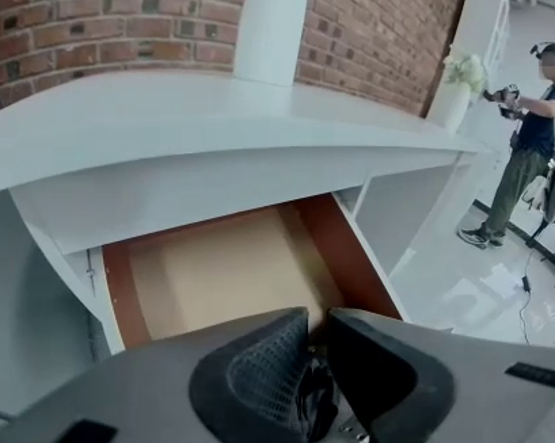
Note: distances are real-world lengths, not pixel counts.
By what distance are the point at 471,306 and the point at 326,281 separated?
1.163 metres

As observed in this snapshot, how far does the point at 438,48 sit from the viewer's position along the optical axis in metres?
0.861

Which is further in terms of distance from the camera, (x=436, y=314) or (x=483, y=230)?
(x=483, y=230)

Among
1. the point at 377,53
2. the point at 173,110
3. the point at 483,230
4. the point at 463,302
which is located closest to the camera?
the point at 173,110

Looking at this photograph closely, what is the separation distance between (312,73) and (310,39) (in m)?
0.128

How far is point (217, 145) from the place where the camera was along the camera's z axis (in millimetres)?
69

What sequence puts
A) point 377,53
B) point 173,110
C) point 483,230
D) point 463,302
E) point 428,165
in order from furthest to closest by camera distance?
point 483,230, point 463,302, point 377,53, point 428,165, point 173,110

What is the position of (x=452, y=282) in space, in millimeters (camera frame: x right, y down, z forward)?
(1024, 389, 934)

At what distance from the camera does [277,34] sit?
210 millimetres

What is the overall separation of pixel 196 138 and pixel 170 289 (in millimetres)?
248

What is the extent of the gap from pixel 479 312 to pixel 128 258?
1.491 m

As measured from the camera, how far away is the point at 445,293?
0.871 meters

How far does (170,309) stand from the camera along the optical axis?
0.242 m

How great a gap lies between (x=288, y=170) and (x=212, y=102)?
8.4cm

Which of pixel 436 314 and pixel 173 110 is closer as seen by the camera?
pixel 173 110

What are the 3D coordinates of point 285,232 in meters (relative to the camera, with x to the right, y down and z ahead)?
(0.013, 0.019, 0.348)

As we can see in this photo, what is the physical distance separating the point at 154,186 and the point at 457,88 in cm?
101.6

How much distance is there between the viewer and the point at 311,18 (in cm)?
51.2

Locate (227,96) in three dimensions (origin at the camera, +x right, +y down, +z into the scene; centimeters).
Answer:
(-3.3, -7.5, 11.3)

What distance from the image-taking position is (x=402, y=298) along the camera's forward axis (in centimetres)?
84.2

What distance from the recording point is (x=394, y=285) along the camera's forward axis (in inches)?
35.55

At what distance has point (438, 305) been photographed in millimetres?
813

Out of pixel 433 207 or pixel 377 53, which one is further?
pixel 377 53
